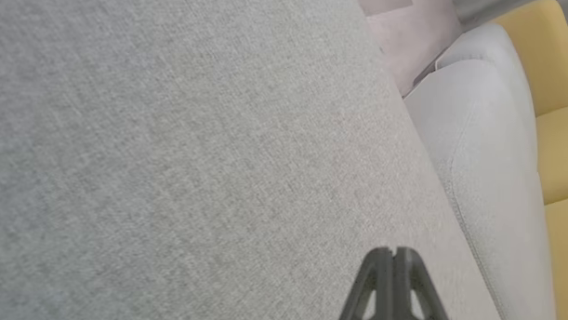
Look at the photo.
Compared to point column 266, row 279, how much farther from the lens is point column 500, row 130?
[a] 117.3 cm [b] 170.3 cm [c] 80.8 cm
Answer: c
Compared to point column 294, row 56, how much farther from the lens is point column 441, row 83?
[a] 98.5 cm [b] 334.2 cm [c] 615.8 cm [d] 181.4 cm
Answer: a
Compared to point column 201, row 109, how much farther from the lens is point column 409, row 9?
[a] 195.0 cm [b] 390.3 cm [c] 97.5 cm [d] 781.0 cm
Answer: a
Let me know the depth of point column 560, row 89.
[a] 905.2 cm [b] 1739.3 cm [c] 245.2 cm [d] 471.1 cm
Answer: c
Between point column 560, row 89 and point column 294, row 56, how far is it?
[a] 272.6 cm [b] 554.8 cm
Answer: a
